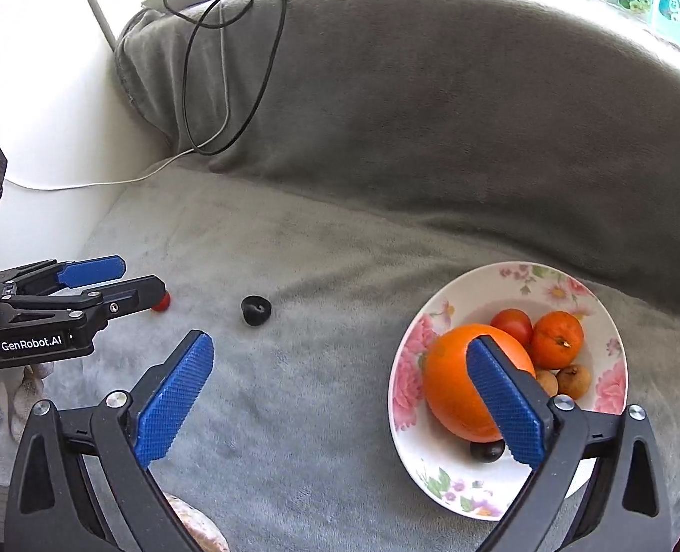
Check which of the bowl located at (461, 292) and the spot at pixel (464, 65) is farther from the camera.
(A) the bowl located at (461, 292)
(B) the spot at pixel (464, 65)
A
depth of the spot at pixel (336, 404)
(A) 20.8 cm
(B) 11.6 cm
A
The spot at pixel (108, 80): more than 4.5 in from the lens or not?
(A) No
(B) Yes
B
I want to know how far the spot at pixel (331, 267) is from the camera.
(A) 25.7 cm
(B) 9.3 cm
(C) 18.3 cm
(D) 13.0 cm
A
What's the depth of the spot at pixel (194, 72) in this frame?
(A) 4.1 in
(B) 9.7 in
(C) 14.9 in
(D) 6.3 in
B
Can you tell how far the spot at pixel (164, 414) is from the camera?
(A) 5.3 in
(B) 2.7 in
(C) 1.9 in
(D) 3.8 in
B
